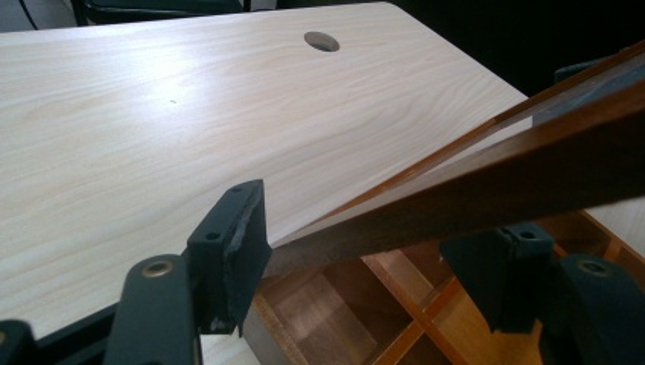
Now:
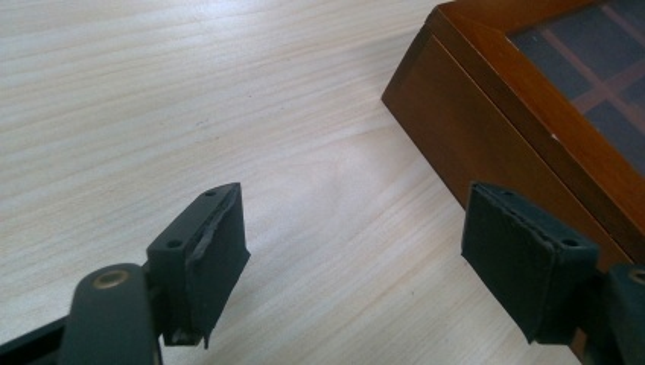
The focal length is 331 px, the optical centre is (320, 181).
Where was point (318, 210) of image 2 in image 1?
out of view
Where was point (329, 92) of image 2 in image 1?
hidden
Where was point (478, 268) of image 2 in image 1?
on the gripper
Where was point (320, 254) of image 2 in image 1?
out of view
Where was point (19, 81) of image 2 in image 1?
out of view
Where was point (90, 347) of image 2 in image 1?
on the gripper
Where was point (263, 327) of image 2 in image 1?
out of view
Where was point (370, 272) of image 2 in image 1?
out of view
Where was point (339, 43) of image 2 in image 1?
hidden
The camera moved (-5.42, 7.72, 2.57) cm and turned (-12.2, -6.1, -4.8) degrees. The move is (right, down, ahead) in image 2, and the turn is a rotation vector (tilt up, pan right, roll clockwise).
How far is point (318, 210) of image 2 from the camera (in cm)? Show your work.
In image 1: out of view, so can't triangulate
Depth by eye ≈ 15.1 cm
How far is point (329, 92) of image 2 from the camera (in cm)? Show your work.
In image 1: hidden, so can't triangulate
Depth by eye ≈ 18.3 cm
